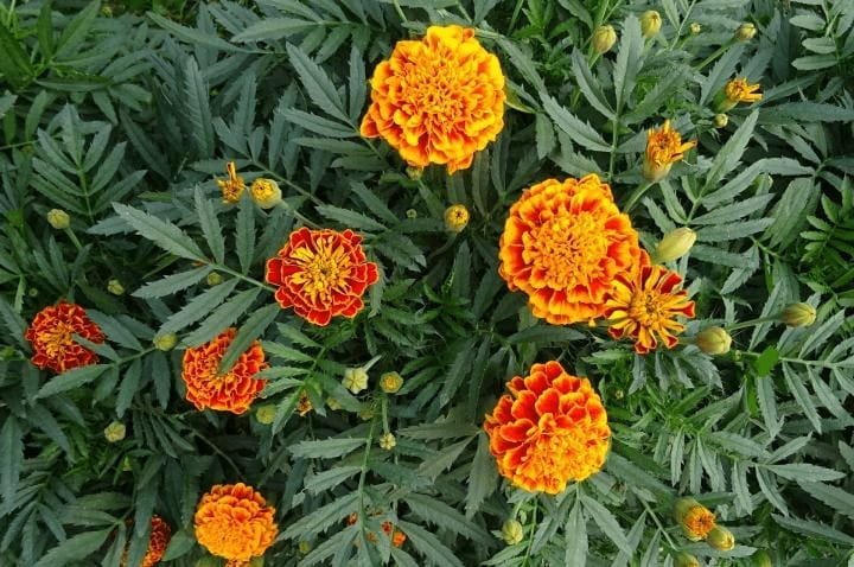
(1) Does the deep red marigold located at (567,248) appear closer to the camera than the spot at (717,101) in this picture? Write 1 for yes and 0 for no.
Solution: 1
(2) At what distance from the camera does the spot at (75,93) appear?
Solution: 53.6cm
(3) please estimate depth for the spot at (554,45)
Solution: 49.1cm
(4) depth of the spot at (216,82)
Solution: 53.3cm
